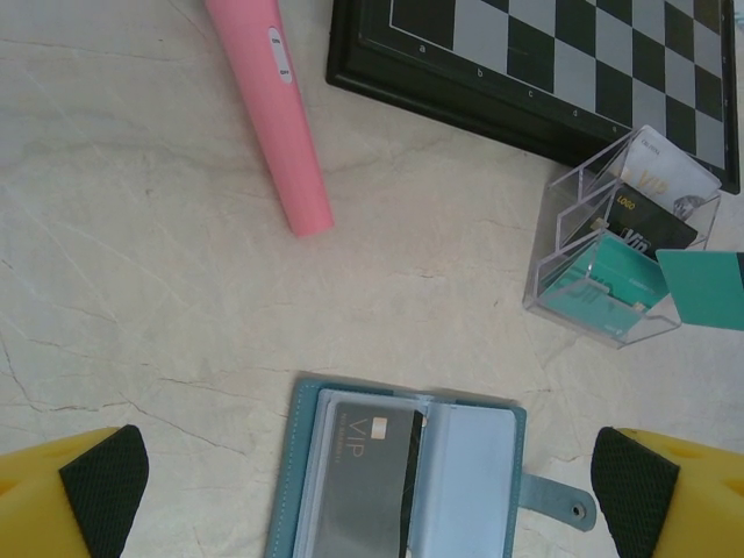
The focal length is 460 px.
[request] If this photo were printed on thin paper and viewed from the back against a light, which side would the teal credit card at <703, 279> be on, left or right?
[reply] left
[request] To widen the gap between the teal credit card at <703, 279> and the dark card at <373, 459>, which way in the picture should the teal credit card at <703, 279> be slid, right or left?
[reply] right
